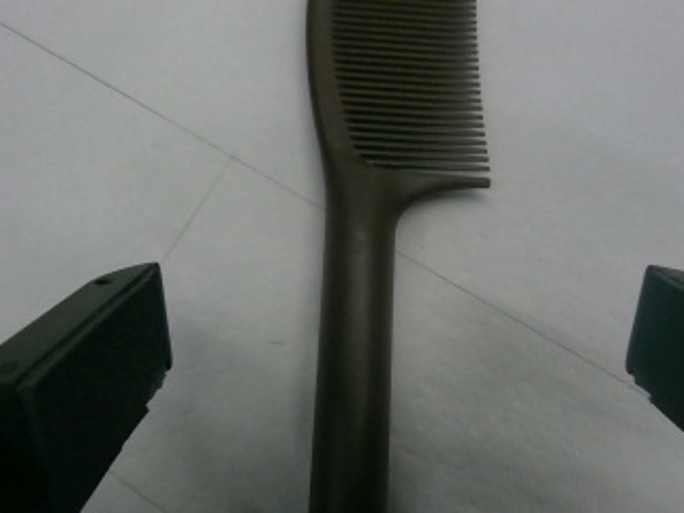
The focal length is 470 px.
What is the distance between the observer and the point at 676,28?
5.47 inches

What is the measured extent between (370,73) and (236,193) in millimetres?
54

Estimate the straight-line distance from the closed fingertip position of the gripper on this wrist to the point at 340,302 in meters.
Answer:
0.016

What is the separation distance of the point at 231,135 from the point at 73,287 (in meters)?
0.064

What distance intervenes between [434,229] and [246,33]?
3.38 inches

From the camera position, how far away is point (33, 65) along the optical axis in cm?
15.0

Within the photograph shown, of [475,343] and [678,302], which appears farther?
[475,343]

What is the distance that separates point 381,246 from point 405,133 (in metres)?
0.036

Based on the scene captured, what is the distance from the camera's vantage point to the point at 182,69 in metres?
0.146

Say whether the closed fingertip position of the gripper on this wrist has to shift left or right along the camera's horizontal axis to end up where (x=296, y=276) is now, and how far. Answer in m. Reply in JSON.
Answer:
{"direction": "left", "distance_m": 0.025}

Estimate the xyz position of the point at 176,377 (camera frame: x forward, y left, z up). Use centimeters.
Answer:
(13.1, 4.6, -3.4)

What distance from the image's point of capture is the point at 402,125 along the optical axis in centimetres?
13.4

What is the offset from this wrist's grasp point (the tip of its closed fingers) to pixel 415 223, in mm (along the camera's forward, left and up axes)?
(22, -10, 16)

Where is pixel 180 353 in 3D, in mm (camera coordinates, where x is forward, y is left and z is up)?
(132, 46, -28)

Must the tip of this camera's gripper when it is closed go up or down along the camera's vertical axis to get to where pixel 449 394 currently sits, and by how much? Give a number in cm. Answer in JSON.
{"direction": "down", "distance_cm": 3.1}

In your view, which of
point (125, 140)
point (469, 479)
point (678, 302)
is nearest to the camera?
point (678, 302)

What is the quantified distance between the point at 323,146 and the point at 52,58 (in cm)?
9.5

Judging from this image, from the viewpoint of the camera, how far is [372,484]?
0.366 feet

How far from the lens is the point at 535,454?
122 mm

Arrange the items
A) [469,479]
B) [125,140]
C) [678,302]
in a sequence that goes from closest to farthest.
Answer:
[678,302], [469,479], [125,140]

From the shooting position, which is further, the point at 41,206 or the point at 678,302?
the point at 41,206

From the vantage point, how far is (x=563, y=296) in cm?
12.8

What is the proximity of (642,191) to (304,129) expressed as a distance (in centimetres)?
10.1

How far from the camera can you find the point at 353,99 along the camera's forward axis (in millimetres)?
135

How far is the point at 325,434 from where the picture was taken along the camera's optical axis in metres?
0.113

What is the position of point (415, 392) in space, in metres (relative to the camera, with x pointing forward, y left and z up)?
(0.127, -0.020, -0.037)
